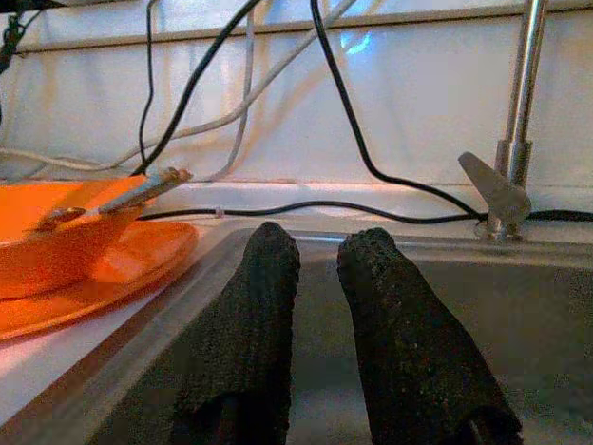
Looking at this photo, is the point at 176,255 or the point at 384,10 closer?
the point at 176,255

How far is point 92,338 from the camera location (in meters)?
0.23

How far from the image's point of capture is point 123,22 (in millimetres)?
406

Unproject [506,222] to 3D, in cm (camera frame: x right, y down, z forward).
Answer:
(17.4, 0.0, 31.5)

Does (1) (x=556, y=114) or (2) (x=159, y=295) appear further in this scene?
(1) (x=556, y=114)

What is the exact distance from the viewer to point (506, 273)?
0.32 meters

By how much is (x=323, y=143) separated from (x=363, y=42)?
107 millimetres

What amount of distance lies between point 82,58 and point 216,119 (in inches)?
7.31

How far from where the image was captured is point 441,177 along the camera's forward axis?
396 mm

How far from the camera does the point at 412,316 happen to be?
6.7 cm

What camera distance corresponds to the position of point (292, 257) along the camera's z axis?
9.7cm

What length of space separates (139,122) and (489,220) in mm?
394

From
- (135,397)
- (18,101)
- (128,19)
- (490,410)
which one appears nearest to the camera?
(490,410)

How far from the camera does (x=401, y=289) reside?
73mm

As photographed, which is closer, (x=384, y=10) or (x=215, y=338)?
(x=215, y=338)

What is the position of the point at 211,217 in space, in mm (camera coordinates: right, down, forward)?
(-99, -6, 441)

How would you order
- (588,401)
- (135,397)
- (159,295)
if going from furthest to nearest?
(588,401)
(159,295)
(135,397)

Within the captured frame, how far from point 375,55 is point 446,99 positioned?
81 mm

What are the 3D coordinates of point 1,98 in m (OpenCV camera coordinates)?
(-0.385, -0.162, 0.489)

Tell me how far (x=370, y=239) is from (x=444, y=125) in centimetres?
32.6

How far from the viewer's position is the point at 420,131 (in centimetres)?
38.4

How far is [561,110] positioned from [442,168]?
0.12 metres

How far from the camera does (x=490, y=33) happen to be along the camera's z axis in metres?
0.34
